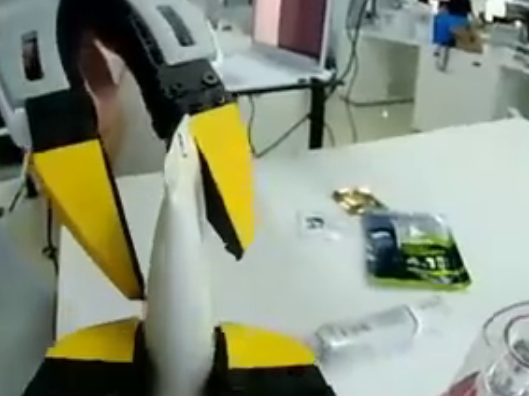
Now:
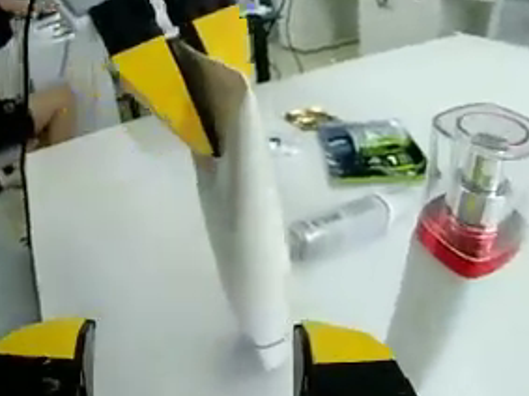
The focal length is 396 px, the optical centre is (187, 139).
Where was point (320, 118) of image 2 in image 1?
[367, 202]
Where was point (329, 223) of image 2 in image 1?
[357, 333]
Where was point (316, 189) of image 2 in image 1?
[352, 285]
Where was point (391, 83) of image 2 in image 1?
[442, 168]
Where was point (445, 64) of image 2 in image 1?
[498, 152]
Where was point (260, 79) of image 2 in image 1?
[312, 145]
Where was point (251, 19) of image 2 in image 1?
[311, 84]
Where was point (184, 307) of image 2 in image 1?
hidden
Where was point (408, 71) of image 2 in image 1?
[460, 157]
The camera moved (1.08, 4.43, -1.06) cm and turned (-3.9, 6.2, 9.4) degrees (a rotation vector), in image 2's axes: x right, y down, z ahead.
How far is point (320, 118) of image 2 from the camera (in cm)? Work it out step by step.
Same point in image 1: (367, 202)
Lens distortion: too large to triangulate
Depth by eye ~ 53.8 cm
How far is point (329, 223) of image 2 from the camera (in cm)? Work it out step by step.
Same point in image 1: (357, 333)
Lens distortion: too large to triangulate
Depth by eye ~ 28.8 cm
